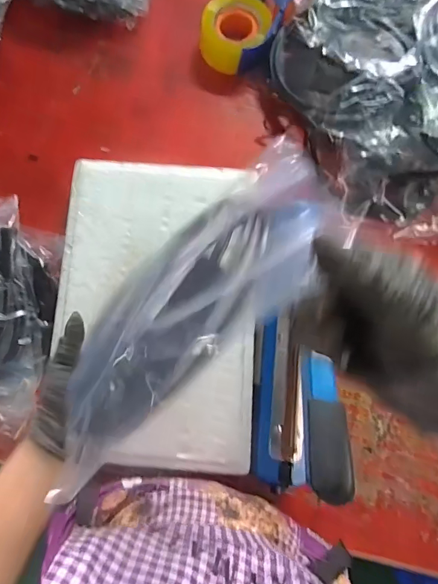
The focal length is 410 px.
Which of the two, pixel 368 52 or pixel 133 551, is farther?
pixel 368 52

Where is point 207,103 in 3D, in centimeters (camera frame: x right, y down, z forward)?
(-2.1, -33.7, 69.4)

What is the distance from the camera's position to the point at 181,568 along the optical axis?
11.58 inches

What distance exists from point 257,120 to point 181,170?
0.621 feet

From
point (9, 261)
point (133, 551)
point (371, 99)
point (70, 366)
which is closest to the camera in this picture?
point (133, 551)

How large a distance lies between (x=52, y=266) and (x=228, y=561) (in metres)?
0.437

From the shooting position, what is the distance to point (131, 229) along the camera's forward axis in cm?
58.7

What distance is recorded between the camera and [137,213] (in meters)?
0.588

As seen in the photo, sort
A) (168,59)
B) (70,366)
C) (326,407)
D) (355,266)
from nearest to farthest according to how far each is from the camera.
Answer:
(355,266)
(70,366)
(326,407)
(168,59)

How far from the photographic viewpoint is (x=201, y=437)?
0.565m

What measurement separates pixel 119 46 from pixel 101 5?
0.070 metres

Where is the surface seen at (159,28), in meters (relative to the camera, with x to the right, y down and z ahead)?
(-0.108, -0.482, 0.688)

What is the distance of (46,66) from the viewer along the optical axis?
2.148 ft

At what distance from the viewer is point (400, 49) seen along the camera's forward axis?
2.041 ft

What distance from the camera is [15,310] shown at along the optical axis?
0.552 meters

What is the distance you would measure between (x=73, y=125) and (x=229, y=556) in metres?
0.637

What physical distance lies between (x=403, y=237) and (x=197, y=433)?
0.445 meters

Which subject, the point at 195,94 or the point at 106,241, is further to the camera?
the point at 195,94

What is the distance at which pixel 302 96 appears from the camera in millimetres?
673

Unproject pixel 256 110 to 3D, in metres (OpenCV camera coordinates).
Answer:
(0.062, -0.318, 0.692)

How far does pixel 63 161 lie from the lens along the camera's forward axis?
2.120 ft

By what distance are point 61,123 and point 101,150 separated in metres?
0.085

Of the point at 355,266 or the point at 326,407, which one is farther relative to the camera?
the point at 326,407
